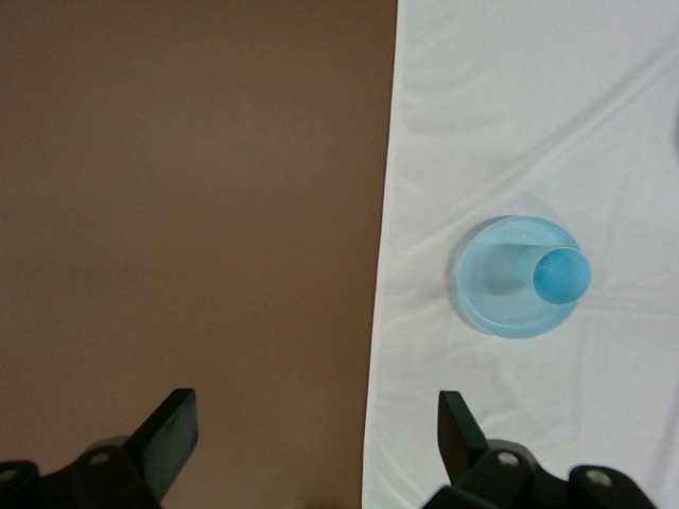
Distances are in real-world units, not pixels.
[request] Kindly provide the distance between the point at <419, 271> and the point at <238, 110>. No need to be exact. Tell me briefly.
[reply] Somewhere around 35 centimetres.
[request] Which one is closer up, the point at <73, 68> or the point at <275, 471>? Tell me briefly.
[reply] Going with the point at <73, 68>.
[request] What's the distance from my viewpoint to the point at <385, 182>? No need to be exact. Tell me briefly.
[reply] Looks like 60 centimetres.
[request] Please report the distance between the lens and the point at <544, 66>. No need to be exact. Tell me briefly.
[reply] Roughly 55 centimetres from the viewpoint.
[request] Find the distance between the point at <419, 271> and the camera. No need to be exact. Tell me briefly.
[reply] 62 centimetres.
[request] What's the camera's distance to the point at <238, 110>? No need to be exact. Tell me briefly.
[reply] Around 59 centimetres.
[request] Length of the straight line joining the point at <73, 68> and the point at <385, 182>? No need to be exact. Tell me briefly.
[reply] Roughly 48 centimetres.
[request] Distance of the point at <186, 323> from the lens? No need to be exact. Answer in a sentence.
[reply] That's 65 centimetres.
